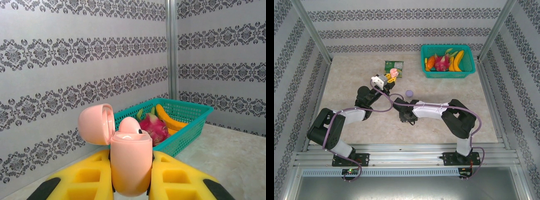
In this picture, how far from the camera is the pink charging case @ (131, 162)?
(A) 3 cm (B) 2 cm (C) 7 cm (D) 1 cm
(C) 7 cm
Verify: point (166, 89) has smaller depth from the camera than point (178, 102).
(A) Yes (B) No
(B) No
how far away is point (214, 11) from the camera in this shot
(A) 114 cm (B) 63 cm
(B) 63 cm
